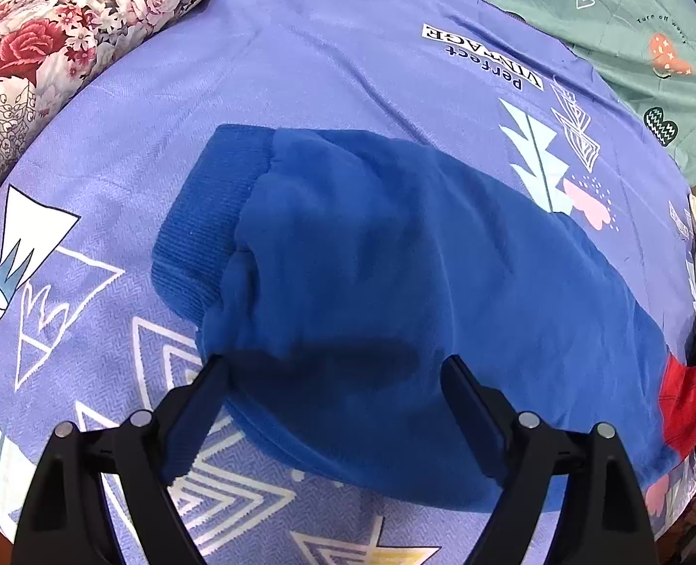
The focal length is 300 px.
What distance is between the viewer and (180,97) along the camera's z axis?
17.2 centimetres

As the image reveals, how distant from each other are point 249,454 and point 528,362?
13.7 cm

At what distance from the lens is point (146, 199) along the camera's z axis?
14.3 cm

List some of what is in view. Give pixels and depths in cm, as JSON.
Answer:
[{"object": "big purple bed sheet", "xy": [314, 62], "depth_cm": 20.7}]

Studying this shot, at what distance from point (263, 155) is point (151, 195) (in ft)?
0.260

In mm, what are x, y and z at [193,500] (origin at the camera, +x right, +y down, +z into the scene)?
(-63, 91, 89)

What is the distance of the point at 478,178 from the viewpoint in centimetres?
15.1

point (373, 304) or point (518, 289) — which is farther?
point (518, 289)

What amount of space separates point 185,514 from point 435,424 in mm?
112

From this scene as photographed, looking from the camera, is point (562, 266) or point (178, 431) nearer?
point (178, 431)

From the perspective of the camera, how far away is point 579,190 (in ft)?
0.797

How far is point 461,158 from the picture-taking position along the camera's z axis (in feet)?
0.676

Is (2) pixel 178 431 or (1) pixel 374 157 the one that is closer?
(2) pixel 178 431

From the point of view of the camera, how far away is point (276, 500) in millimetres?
100

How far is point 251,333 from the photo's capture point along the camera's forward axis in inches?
4.26

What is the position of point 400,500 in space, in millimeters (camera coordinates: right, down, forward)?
(25, 98, 109)

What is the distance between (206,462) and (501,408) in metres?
0.114

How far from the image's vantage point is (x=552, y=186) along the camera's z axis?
229 millimetres
